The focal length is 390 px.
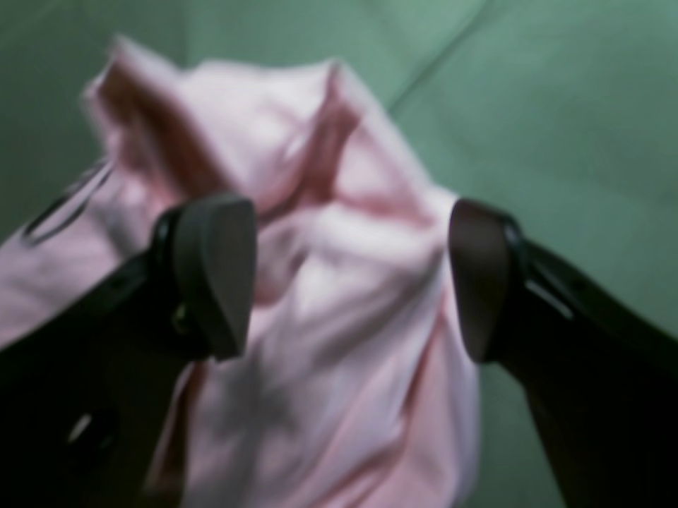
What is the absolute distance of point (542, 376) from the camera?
71mm

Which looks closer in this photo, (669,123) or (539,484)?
(539,484)

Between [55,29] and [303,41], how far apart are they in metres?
0.17

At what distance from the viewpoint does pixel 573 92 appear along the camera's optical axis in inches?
10.92

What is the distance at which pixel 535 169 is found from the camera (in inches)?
10.09

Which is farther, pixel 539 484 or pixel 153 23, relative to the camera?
pixel 153 23

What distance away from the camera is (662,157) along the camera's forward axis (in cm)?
26.4

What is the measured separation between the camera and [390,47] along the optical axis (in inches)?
10.98

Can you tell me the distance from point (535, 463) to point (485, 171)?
0.572 ft

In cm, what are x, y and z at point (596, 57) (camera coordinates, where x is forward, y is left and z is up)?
(28.7, -19.6, 15.0)

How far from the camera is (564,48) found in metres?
0.29

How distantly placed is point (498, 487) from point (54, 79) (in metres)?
0.36

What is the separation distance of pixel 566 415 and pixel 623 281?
0.719 feet

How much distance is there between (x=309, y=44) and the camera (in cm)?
27.4

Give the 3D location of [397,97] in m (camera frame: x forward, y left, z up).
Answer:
(0.266, -0.041, 0.108)

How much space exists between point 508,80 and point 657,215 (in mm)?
137

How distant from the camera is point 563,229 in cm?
24.4

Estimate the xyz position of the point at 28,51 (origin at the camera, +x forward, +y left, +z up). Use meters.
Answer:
(0.260, 0.206, 0.135)

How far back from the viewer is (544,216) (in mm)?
246

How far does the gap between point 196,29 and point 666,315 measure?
35.9cm
